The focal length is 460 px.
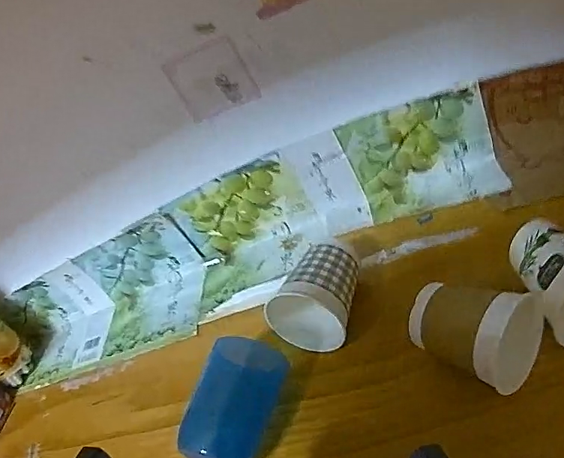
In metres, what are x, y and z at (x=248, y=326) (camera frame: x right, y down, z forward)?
(-0.033, 0.097, 0.457)

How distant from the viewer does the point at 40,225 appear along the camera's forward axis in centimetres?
52.1

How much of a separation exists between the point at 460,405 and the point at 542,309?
92mm

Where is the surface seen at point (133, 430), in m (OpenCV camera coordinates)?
(-0.153, 0.201, 0.422)

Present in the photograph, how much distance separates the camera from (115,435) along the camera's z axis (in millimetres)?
428

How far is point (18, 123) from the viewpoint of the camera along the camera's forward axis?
1.435ft

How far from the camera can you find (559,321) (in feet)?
0.888

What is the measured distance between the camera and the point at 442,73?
41.4 centimetres

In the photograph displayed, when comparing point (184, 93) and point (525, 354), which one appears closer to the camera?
point (525, 354)

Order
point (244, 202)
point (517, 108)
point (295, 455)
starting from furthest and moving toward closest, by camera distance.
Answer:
1. point (244, 202)
2. point (517, 108)
3. point (295, 455)

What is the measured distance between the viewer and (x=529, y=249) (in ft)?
1.019

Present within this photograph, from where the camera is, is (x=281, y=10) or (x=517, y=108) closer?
(x=281, y=10)

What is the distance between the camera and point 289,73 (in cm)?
42.3

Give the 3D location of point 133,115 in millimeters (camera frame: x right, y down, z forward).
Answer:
(-147, -120, 444)

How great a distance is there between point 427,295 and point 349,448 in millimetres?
126

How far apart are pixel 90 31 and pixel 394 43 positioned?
0.912 ft

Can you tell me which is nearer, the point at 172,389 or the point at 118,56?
the point at 118,56

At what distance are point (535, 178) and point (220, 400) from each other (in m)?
0.373

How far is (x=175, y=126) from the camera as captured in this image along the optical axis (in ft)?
1.489

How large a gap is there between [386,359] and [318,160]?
219mm

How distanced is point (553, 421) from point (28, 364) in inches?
26.15

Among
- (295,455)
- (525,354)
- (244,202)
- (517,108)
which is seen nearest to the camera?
(525,354)

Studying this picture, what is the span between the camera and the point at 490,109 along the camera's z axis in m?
0.434
